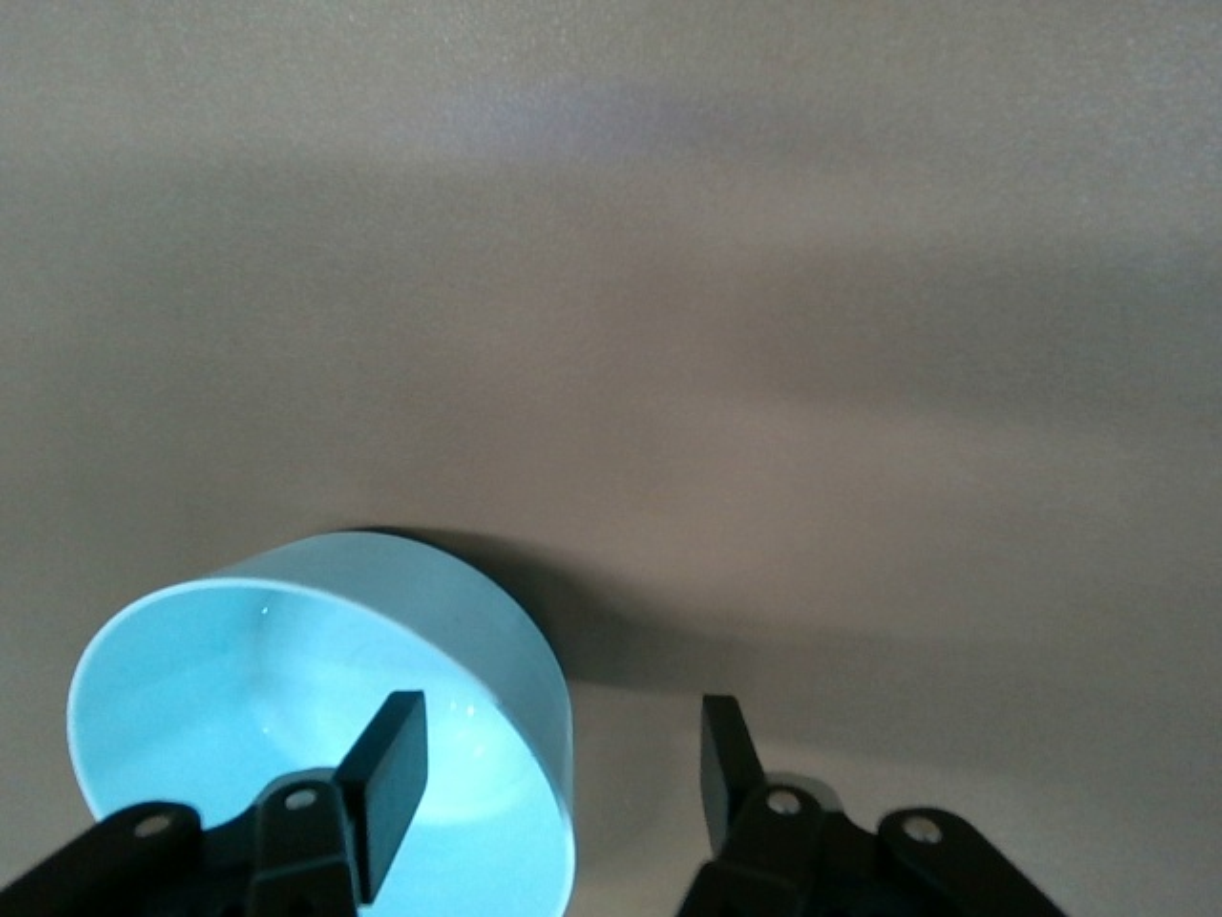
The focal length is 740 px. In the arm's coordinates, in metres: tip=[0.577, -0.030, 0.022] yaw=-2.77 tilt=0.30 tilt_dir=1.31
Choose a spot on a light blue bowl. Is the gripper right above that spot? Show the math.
Light blue bowl: at (235, 679)
Spot straight below the gripper: (567, 730)
Offset right in the image ≈ -0.100 m
Offset up in the image ≈ -0.014 m (measured in the arm's xy plane; from this camera angle, the point appears above the landing spot)
Image right, in the arm's axes = (cos(yaw), sin(yaw)) = (cos(-2.77), sin(-2.77)) = (-0.932, -0.363)
Image up, in the arm's axes = (-sin(yaw), cos(yaw)) = (0.363, -0.932)
Move = offset right × image right + offset up × image up = -0.100 × (-0.932, -0.363) + (-0.014) × (0.363, -0.932) = (0.088, 0.049) m
Goal = tip + move = (0.577, -0.030) + (0.088, 0.049) = (0.665, 0.019) m
Length of the move = √(0.088² + 0.049²) = 0.101 m
Lined up (within 0.02 m)? 0.101 ≥ 0.02, so no
